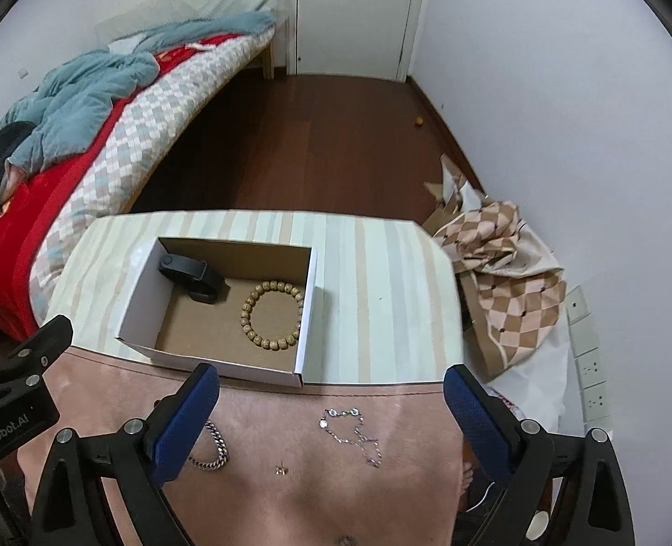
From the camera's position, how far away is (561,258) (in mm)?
613

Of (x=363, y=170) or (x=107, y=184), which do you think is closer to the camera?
(x=107, y=184)

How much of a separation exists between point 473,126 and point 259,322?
1283 mm

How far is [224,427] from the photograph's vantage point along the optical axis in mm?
230

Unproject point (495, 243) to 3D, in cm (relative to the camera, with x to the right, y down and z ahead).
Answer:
(39.0, -7.6, 61.0)

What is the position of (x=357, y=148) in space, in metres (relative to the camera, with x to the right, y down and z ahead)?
(0.101, -0.584, 1.235)

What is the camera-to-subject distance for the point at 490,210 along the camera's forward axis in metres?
0.636

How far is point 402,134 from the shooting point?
135.6 cm

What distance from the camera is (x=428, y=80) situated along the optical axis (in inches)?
58.97

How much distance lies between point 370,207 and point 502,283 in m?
0.559

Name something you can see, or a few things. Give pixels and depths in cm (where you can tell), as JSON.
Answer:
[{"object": "open cardboard box", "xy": [307, 314], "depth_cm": 22.5}, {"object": "thin silver chain", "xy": [353, 434]}, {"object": "striped cloth", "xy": [379, 297], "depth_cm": 31.8}, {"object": "tiny stud", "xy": [280, 471], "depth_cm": 21.3}, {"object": "thick silver chain", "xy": [208, 449]}, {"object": "wooden bead bracelet", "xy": [273, 309]}]

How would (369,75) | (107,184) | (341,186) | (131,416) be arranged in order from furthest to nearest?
(369,75)
(341,186)
(107,184)
(131,416)

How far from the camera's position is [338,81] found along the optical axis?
1751mm

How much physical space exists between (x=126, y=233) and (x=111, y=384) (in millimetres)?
230

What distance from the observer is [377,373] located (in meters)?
0.273

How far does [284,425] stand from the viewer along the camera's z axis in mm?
239

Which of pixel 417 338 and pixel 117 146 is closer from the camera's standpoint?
pixel 417 338

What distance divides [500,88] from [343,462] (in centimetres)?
125.2
